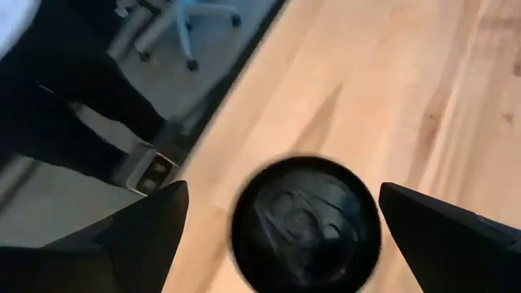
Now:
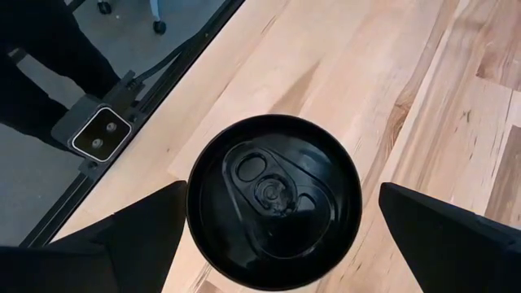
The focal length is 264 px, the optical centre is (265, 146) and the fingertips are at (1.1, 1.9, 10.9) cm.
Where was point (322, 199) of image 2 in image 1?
[345, 227]
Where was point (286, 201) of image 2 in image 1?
[314, 232]
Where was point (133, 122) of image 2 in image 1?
[178, 160]
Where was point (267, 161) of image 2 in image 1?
[294, 197]
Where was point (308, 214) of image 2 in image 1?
[333, 242]
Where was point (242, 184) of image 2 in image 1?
[276, 216]
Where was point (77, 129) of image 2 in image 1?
[132, 173]
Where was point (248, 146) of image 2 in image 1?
[278, 182]
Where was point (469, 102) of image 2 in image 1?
[508, 104]
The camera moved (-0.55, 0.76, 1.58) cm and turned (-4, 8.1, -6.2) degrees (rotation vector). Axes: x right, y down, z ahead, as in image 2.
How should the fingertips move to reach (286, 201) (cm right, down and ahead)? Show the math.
Match in image 1: (314, 232)
Lens distortion: small, but there's too little parallax to triangulate reliably
Depth by eye ≈ 9.5 cm
Right of the camera = (x − centre x) × depth ÷ focal length = (286 − 265) × 9.5 ÷ 264 = 0.8 cm
Down from the camera = (y − centre y) × depth ÷ focal length = (201 − 146) × 9.5 ÷ 264 = 2.0 cm
From the fingertips = (right, down, depth) − fingertips = (0.8, 2.0, 9.5) − (1.1, 1.9, 10.9) = (-0.3, 0.1, -1.4) cm
Is that point where the fingertips would close? yes
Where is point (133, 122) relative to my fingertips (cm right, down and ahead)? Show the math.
Match in image 1: (178, 160)
Lens distortion: small
Without the rotation = (178, 160) rotated by (4, -8.1, 6.2) degrees = (134, 130)
Parallax in y = 130 − 122 = 8 px, too small to triangulate
Depth by eye ≈ 26.7 cm
Right of the camera = (x − centre x) × depth ÷ focal length = (133 − 265) × 26.7 ÷ 264 = -13.3 cm
Down from the camera = (y − centre y) × depth ÷ focal length = (122 − 146) × 26.7 ÷ 264 = -2.4 cm
From the fingertips = (right, down, depth) − fingertips = (-13.3, -2.4, 26.7) − (1.1, 1.9, 10.9) = (-14.4, -4.3, 15.8) cm
Is that point where the fingertips would close? no
